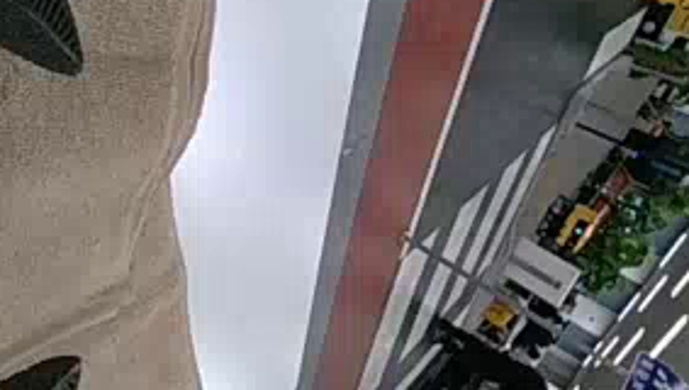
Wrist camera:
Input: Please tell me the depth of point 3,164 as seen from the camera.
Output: 24.9 cm
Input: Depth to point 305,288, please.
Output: 66.5 cm
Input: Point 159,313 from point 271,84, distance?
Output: 20.9 cm
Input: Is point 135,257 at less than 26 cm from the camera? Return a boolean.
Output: false
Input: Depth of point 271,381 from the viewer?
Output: 72.8 cm
